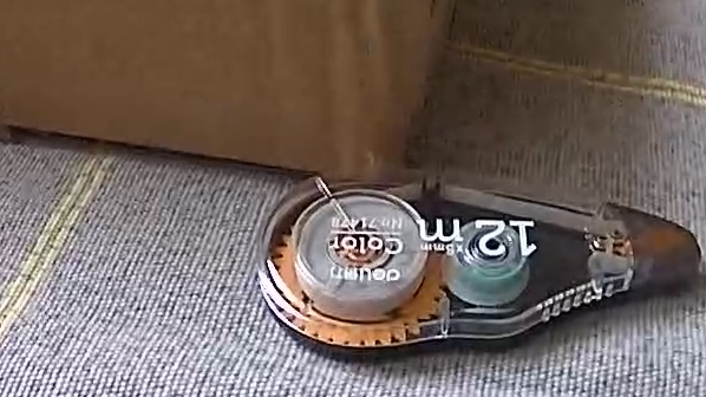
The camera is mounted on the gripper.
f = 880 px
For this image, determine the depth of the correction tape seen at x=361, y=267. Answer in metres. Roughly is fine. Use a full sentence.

The correction tape seen at x=361, y=267 sits 0.17 m from the camera.

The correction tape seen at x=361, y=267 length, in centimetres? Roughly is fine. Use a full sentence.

Measured end to end, the correction tape seen at x=361, y=267 is approximately 9 cm.

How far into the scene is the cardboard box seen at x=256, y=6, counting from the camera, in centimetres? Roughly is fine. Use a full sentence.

The range from the camera to the cardboard box seen at x=256, y=6 is 16 cm.

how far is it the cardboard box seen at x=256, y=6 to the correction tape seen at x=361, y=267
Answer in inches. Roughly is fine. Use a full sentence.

The straight-line distance between the cardboard box seen at x=256, y=6 and the correction tape seen at x=361, y=267 is 2 in.

